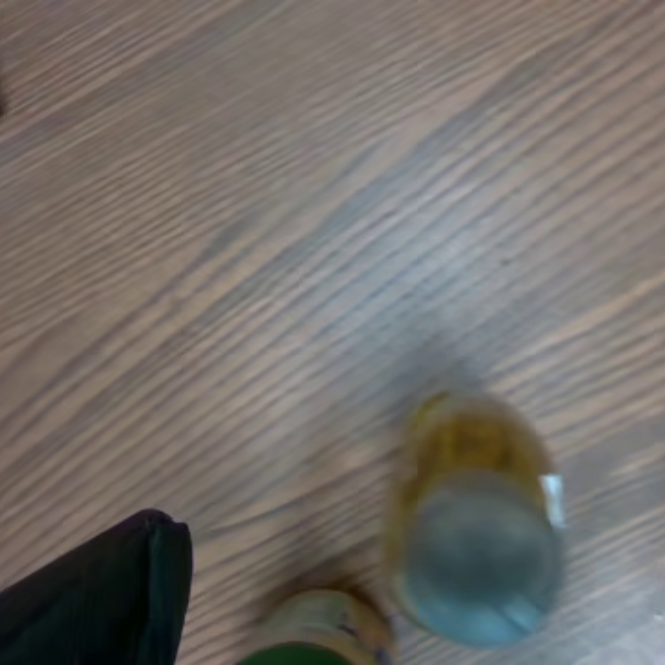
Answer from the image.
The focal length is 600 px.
- can u tell if the grey cap is left or right of gripper
= right
- can u tell if the bottle seen at (473, 538) is left or right of gripper
= right
- Does pointing the jaws straight at the grey cap require an upward or a downward shift in the gripper camera image?
= down
- how far in front of the tool tip is the bottle seen at (473, 538), along the approach
Report lengths in cm. No need to be exact. Just the number.
= 1
